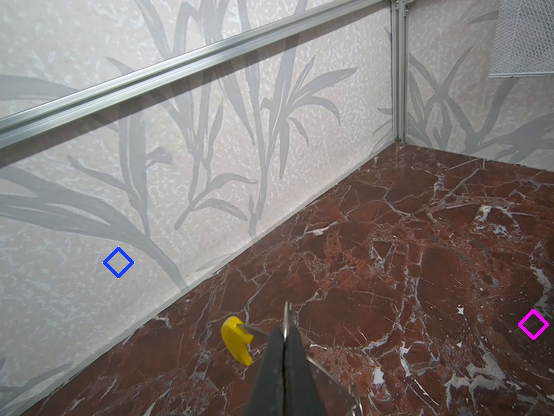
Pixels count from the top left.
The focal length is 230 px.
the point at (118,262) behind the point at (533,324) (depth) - 185 mm.
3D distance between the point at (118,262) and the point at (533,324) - 692 mm.
